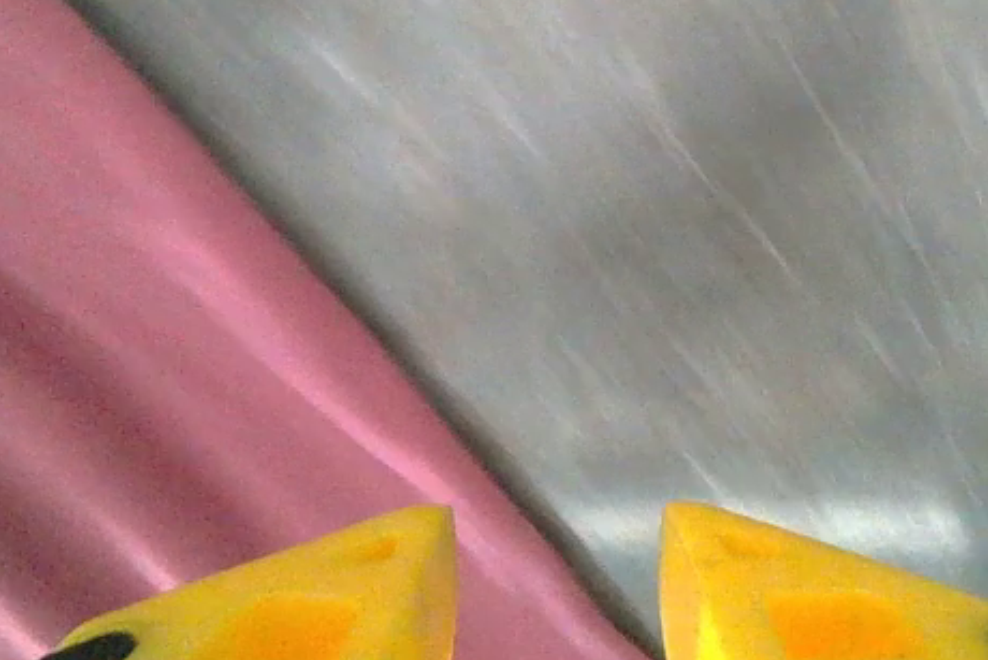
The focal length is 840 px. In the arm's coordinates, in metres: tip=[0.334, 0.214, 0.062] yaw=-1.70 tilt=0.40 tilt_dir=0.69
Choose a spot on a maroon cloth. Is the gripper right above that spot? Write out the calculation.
Maroon cloth: pixel (123, 403)
Going straight down, the gripper lands at: (633, 405)
Error right in the image ≈ -0.093 m
Error up in the image ≈ -0.008 m
Image right, in the arm's axes = (cos(yaw), sin(yaw)) = (cos(-1.70), sin(-1.70)) = (-0.129, -0.992)
Image up, in the arm's axes = (-sin(yaw), cos(yaw)) = (0.992, -0.129)
Move = error right * image right + error up * image up = -0.093 * (-0.129, -0.992) + (-0.008) * (0.992, -0.129) = (0.004, 0.093) m
Target = tip + move = (0.334, 0.214) + (0.004, 0.093) = (0.338, 0.307) m
Distance to move = sqrt(0.004^2 + 0.093^2) = 0.093 m
Lined up (within 0.02 m)? 0.093 >= 0.02, so no
